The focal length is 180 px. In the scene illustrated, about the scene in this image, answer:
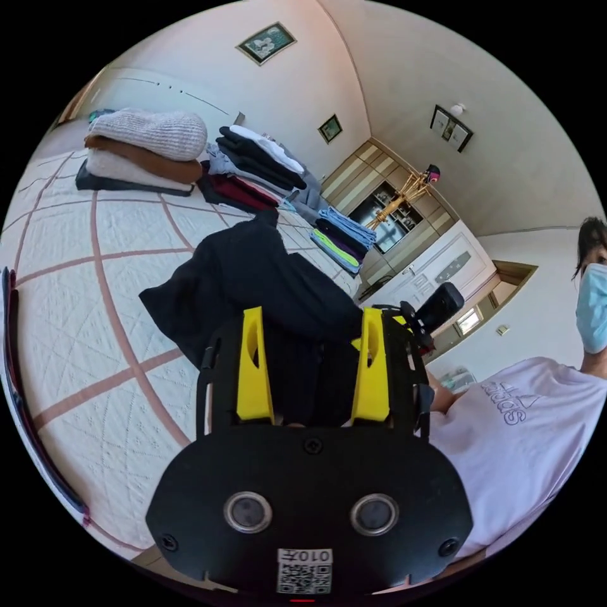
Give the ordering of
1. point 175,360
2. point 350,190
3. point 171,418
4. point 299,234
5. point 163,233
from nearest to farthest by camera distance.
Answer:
point 171,418
point 175,360
point 163,233
point 299,234
point 350,190

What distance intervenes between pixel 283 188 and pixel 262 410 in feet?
3.062

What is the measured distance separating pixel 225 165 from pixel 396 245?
15.639 ft

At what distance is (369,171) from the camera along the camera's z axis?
3.720 meters

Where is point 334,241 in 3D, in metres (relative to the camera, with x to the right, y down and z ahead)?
(0.214, -0.518, 1.285)

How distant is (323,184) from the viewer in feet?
13.858

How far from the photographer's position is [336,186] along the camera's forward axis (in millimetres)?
4166

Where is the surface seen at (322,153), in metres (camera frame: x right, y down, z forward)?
(0.369, -3.539, 3.123)

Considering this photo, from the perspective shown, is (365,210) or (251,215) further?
(365,210)

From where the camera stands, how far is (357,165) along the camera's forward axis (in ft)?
12.330

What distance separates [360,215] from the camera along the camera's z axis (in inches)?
168.20

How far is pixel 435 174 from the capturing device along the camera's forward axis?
1515mm

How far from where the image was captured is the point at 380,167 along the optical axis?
3.573m

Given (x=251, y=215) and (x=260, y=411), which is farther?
(x=251, y=215)

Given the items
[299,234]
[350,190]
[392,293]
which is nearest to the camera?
[299,234]

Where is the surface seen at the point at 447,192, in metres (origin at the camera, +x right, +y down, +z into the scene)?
(3.360, -2.776, 2.838)

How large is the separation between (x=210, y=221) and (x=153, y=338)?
476 millimetres

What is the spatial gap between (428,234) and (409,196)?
8.855ft

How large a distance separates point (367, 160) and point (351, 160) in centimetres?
43.5

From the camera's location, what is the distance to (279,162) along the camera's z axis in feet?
2.038

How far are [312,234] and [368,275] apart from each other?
3.834 meters

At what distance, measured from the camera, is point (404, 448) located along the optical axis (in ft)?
0.141
